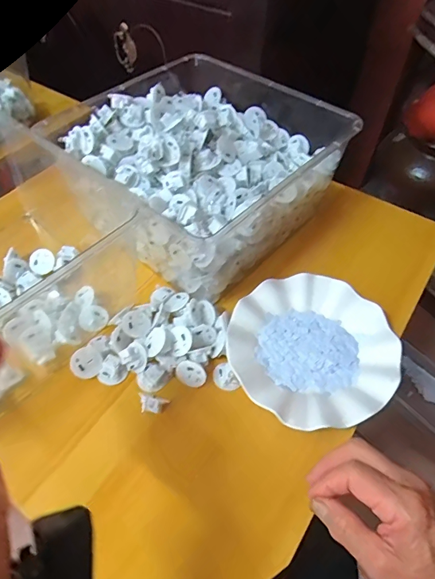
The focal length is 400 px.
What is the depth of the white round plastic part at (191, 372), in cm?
42.6
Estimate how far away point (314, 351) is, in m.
0.44
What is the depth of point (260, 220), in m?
0.50
